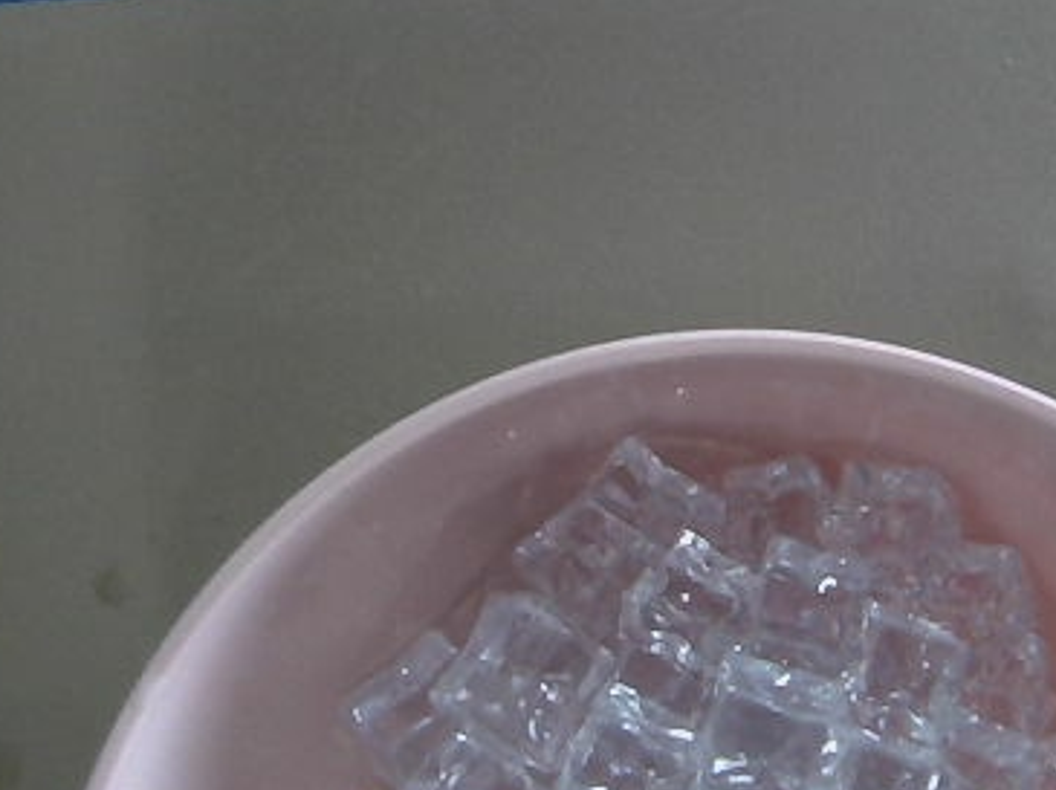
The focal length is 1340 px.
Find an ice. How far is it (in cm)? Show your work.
Pixel: (522, 681)
Endpoints: (483, 742), (560, 620)
Size in the image = sqrt((560 - 483)^2 + (742 - 620)^2) = 144 px
True size ≈ 2.7 cm
Depth = focal length * true size / size in the image = 1340 * 2.7 / 144 = 25.1 cm
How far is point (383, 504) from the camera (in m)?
0.21
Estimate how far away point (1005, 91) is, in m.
0.30
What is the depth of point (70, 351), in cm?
30.1
